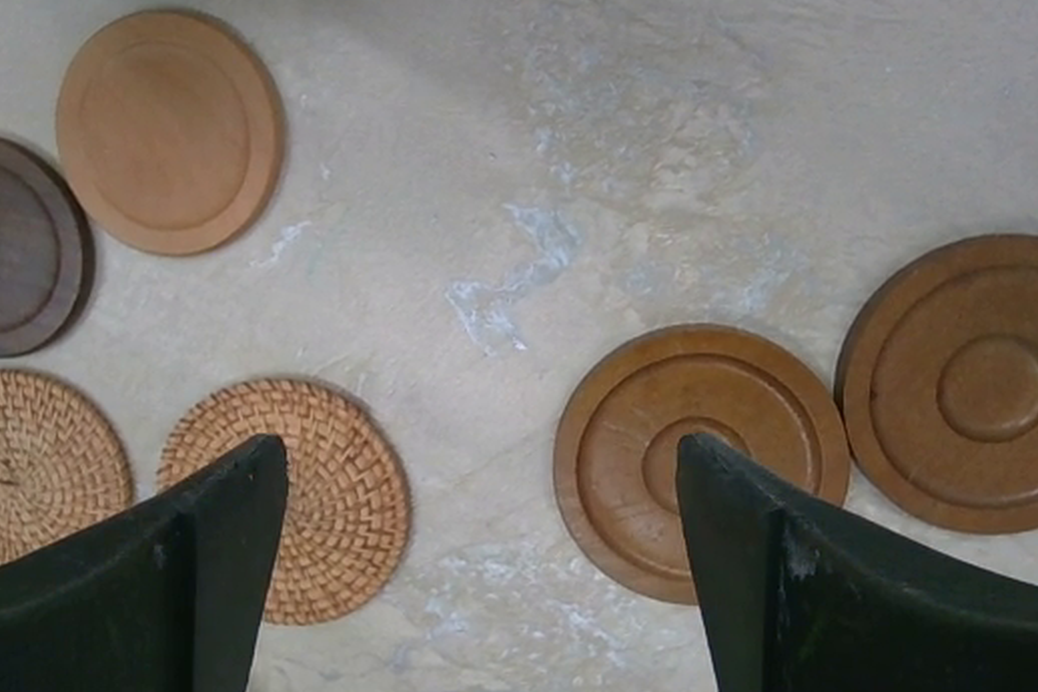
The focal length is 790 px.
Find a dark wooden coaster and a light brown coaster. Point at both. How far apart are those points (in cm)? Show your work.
Dark wooden coaster: at (978, 358), depth ≈ 28.0 cm
Light brown coaster: at (720, 382), depth ≈ 29.1 cm
Gap in the image plane ≈ 9.1 cm
Depth gap = 29.1 - 28.0 = 1.1 cm
Total distance = √(gap in the image plane² + depth gap²) = √(9.1² + 1.1²) = 9.2 cm
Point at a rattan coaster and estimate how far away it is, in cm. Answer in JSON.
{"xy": [21, 464], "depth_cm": 33.6}
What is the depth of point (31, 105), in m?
0.308
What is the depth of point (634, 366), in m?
0.291
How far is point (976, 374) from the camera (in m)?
0.282
